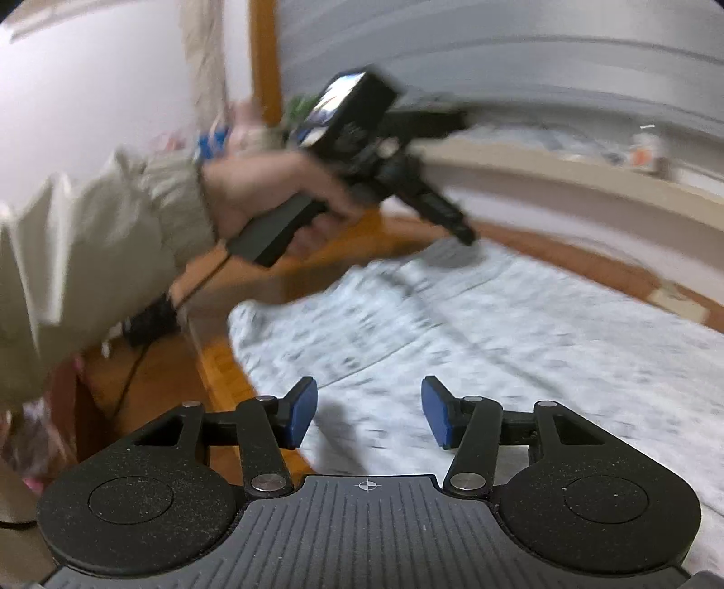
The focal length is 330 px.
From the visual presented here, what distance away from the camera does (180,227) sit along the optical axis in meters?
0.250

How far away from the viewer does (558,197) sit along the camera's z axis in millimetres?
360

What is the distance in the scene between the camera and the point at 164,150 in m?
1.275

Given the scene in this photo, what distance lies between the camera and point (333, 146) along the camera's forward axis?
0.256 meters

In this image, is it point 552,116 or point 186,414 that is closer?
point 186,414

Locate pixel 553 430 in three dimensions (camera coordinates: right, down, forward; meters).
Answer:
(0.045, 0.031, 0.072)

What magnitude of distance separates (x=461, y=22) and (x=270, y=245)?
1.666ft

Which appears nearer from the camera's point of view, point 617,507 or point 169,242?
point 617,507

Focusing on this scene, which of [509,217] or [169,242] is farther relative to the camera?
[509,217]

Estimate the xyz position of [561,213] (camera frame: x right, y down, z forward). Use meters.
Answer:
(0.240, -0.115, 0.368)

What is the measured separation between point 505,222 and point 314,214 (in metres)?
0.295

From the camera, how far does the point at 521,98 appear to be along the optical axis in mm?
419

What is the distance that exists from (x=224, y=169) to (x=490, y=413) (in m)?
0.279

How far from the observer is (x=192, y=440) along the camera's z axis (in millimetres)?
67

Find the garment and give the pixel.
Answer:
(520, 340)

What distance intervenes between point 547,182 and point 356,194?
0.823ft

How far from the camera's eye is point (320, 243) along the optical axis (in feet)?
0.988

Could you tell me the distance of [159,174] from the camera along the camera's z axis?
234 millimetres
